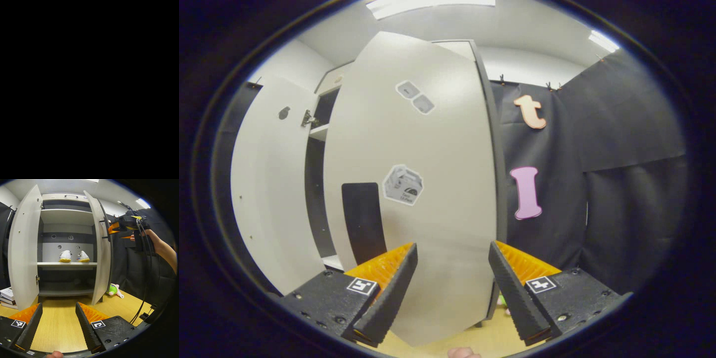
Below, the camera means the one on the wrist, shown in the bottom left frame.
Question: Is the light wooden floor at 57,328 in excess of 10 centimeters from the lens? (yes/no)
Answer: Yes

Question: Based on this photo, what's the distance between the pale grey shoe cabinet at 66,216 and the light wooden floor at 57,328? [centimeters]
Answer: 78.9 centimeters

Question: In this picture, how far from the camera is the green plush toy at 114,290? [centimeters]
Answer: 61.3 centimeters

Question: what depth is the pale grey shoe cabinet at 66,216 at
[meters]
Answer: 0.467 meters

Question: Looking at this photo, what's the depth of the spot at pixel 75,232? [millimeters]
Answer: 663 millimeters

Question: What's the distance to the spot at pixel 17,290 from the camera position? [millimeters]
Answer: 147 millimeters

